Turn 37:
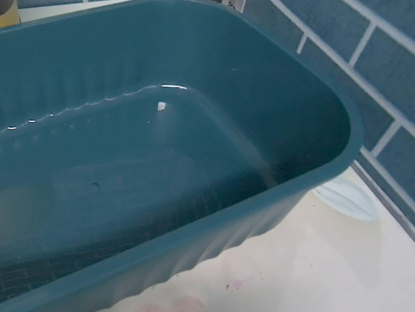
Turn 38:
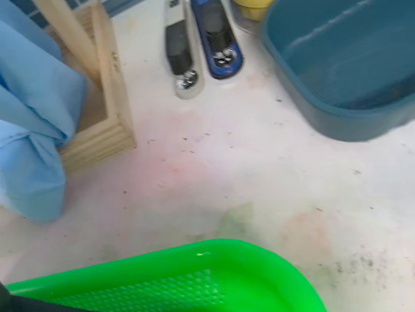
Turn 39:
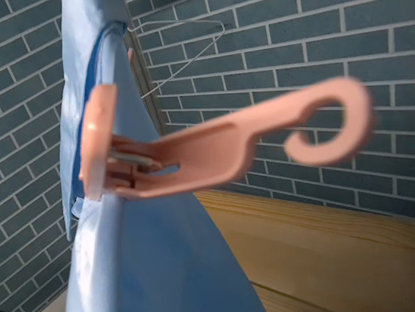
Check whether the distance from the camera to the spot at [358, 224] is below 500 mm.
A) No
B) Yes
A
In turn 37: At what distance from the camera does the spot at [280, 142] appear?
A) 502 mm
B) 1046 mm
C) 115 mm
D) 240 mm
D
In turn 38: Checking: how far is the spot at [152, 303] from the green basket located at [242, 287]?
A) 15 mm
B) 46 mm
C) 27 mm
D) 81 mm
D
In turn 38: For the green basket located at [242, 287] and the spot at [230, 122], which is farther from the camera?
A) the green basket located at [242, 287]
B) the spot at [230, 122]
B
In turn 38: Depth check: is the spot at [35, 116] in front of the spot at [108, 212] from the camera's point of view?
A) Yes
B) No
A
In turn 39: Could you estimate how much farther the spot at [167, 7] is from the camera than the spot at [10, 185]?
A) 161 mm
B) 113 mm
B
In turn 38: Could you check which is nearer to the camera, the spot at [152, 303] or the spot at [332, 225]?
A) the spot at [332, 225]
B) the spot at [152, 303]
B
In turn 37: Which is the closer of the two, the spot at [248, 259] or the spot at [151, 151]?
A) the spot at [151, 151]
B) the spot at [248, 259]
B
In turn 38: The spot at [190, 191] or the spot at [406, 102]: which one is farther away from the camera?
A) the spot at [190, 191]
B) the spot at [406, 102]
A
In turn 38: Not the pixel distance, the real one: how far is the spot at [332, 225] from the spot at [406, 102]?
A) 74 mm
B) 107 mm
B
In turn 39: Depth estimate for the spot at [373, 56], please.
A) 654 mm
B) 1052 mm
A
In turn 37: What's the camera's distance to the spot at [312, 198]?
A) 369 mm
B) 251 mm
B
